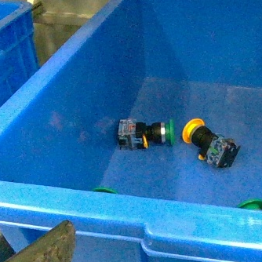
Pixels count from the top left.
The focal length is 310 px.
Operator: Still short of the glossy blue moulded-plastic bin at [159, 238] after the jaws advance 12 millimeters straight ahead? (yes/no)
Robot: yes
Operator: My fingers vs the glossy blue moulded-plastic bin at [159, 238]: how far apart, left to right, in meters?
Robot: left: 0.015 meters
